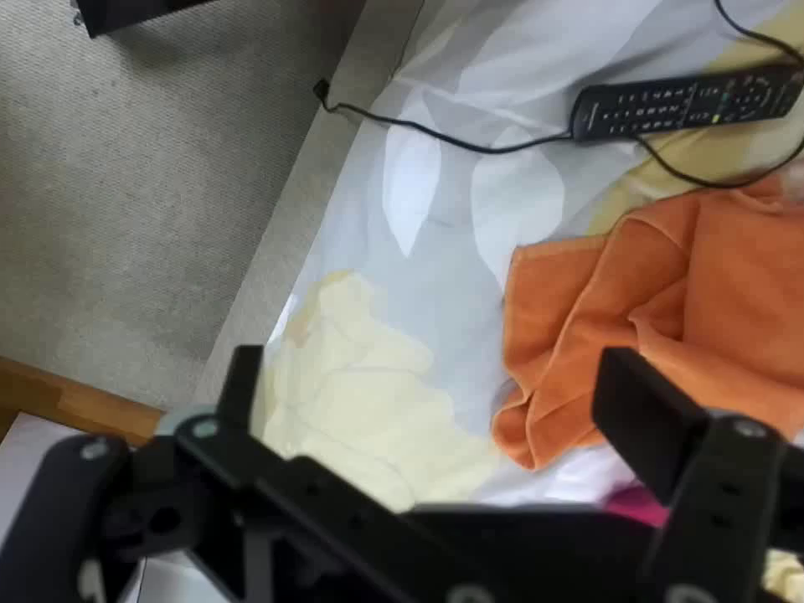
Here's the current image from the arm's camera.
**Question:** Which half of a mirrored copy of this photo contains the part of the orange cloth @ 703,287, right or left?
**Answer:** left

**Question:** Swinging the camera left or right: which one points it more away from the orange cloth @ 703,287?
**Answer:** left

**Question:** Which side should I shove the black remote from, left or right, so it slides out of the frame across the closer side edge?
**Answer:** left

